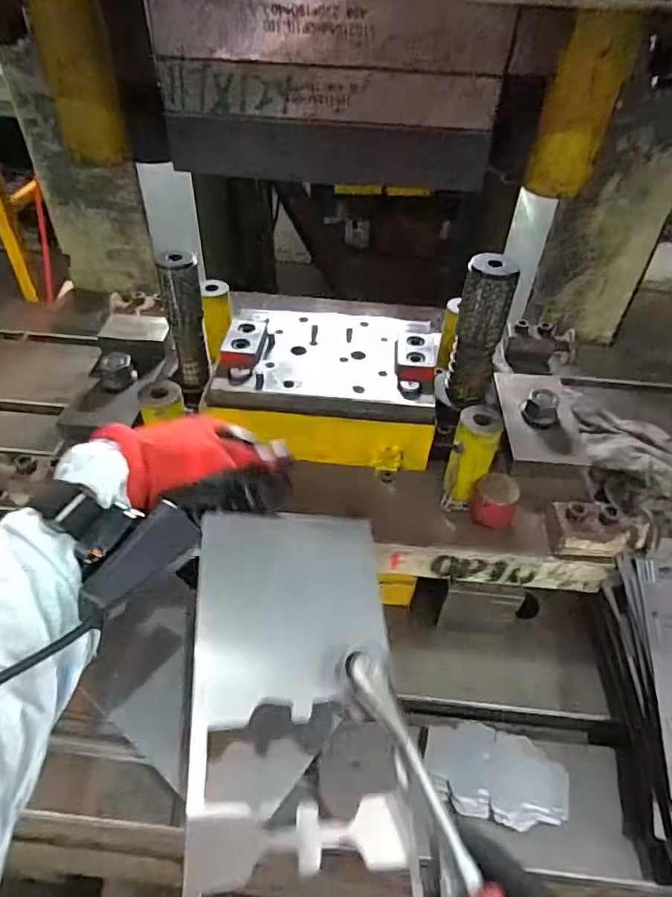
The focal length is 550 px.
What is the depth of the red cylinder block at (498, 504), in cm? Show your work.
Edge pixels: (495, 472), (495, 529)
True size ~ 5.5 cm
Size in pixels = 529 - 472 = 57 px
Distance = focal length * true size / size in pixels = 550 * 5.5 / 57 = 53.1 cm
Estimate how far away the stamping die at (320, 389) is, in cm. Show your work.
Edge pixels: (205, 388), (435, 407)
True size ~ 24.9 cm
Size in pixels = sqrt((435 - 205)**2 + (407 - 388)**2) = 231 px
Distance = focal length * true size / size in pixels = 550 * 24.9 / 231 = 59.3 cm
